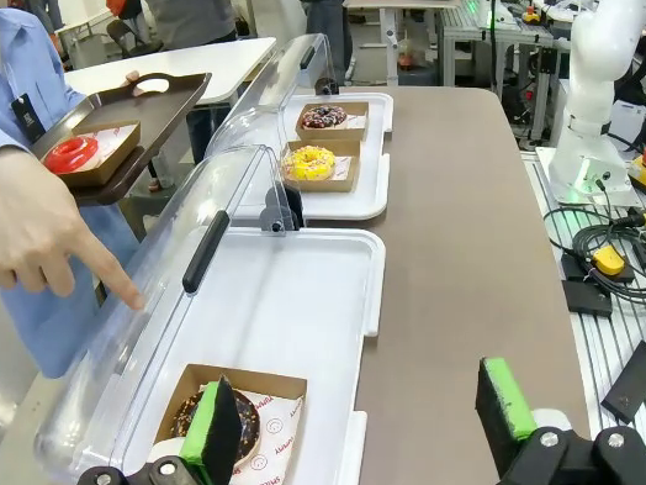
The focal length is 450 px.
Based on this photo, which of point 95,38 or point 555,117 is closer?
point 555,117

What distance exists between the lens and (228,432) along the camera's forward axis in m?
0.126

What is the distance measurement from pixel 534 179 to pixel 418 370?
68.8cm

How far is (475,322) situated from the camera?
0.528 meters

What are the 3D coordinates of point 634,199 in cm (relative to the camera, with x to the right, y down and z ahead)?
(73.0, -10.4, 86.8)

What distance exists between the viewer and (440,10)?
2.340 metres

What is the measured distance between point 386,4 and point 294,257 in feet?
5.907

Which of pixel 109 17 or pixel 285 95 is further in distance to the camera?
pixel 109 17

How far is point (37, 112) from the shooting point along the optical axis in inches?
24.77

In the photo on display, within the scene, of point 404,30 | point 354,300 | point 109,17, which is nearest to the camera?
point 354,300

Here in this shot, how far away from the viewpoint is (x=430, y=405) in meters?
0.452

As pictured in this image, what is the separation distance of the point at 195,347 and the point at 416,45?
8.934 feet

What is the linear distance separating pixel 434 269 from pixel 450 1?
1890 mm

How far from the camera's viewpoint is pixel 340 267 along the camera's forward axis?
0.609 metres

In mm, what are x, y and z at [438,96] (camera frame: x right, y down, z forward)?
(279, -351, 1019)

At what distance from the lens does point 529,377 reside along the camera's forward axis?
0.461 m

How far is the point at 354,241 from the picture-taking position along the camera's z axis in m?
0.626
